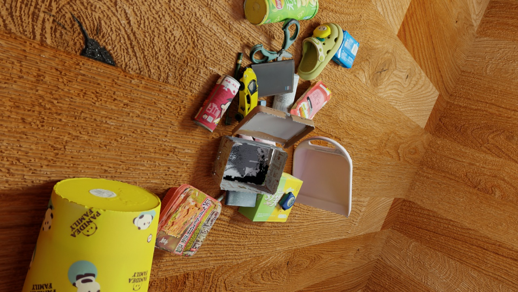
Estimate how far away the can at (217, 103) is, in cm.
87.5
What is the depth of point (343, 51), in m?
1.201
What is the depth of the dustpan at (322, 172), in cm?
127.2
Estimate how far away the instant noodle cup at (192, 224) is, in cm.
91.0
